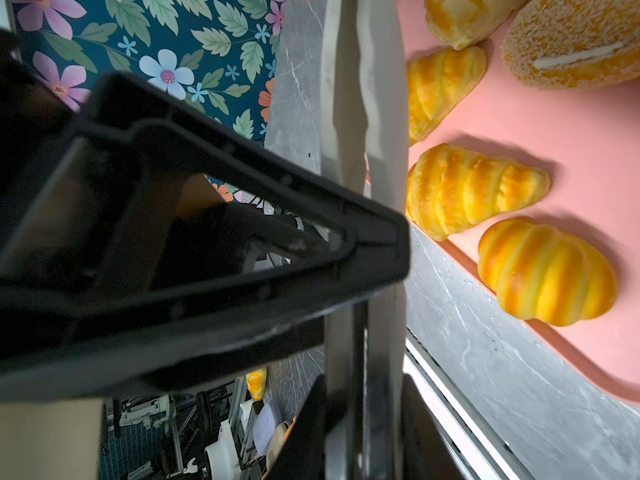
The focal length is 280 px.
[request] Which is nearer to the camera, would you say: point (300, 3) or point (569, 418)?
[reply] point (569, 418)
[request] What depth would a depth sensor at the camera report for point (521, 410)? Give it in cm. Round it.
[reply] about 23 cm
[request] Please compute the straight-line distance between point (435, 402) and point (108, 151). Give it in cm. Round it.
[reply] about 35 cm
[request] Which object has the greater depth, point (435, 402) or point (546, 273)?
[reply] point (435, 402)
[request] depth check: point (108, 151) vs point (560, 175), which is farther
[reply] point (560, 175)
